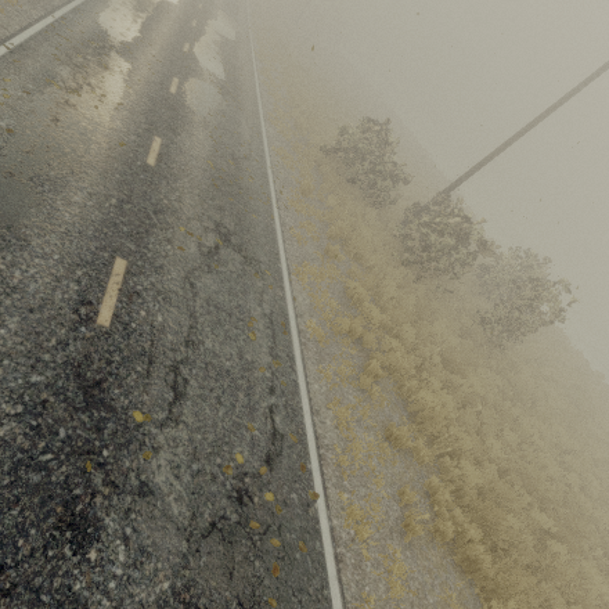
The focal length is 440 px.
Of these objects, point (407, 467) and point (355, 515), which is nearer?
point (355, 515)

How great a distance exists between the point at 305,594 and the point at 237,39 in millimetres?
27314

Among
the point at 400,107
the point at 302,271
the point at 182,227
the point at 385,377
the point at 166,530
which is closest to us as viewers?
the point at 166,530

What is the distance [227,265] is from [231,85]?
483 inches

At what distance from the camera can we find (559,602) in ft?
28.2

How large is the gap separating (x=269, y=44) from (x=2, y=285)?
3223cm

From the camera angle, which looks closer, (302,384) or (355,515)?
(355,515)

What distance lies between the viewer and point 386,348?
36.4 ft

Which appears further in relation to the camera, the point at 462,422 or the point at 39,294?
the point at 462,422

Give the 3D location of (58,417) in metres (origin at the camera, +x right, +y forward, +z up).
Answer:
(-2.70, 4.61, -1.24)

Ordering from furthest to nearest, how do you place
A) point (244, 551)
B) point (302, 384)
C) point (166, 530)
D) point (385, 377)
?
point (385, 377) > point (302, 384) > point (244, 551) > point (166, 530)

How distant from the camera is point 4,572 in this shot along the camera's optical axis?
3.50 metres

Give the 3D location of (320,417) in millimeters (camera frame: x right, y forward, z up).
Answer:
(245, 7912, -1989)

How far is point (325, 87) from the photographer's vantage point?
31.3m

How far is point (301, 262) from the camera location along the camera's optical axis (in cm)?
1159

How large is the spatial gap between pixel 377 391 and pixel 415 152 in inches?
1268

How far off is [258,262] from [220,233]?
3.40 feet

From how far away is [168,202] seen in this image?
29.1 ft

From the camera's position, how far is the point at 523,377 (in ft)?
52.0

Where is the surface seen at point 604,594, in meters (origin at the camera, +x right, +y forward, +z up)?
(6.10, 9.88, -5.97)

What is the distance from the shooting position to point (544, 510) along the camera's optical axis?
1112 centimetres

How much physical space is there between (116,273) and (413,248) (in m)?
11.9

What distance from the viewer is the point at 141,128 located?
1031 cm
